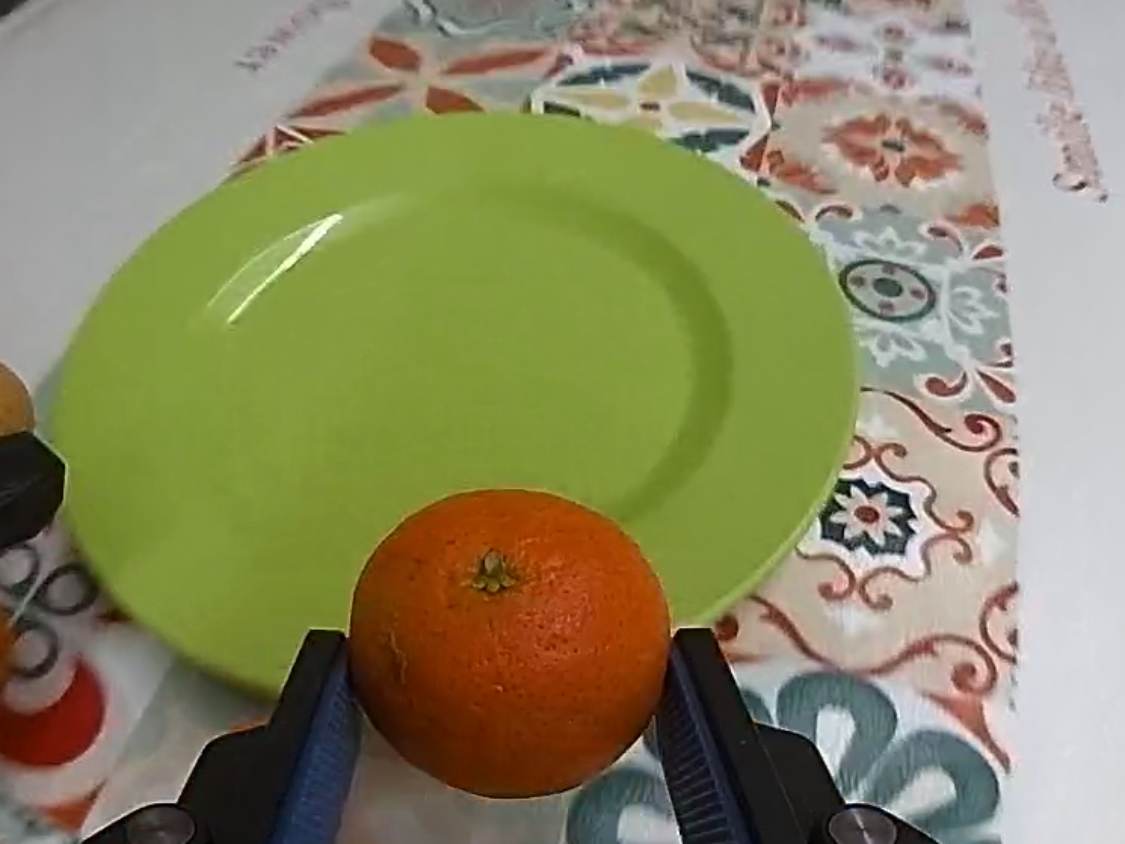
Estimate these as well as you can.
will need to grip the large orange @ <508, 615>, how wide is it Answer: About 3.7 cm
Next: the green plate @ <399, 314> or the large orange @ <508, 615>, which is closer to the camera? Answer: The large orange
